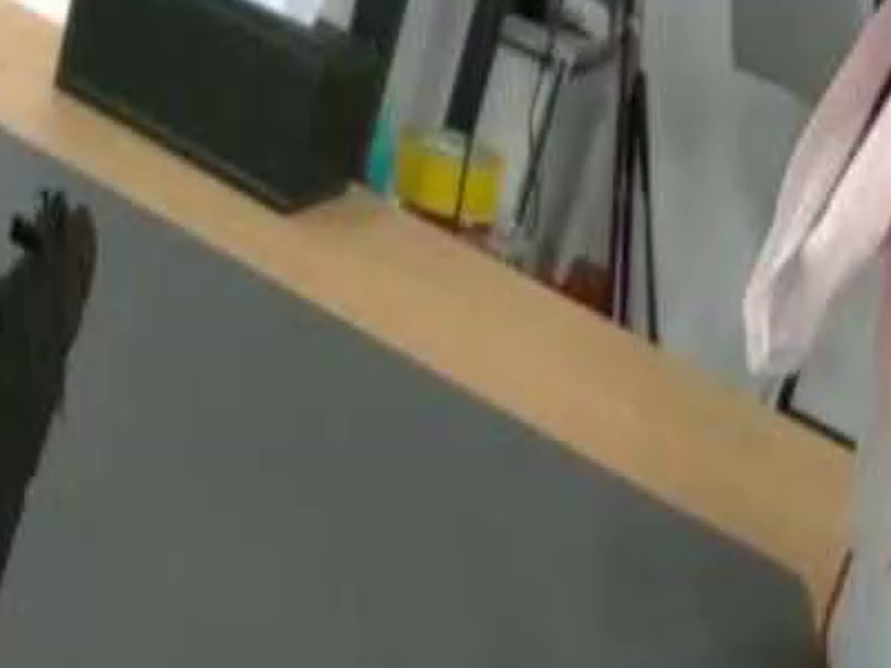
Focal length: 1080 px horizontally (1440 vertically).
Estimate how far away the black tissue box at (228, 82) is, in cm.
78.3
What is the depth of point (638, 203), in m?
3.008
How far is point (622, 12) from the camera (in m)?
2.796
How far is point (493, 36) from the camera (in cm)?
156.8
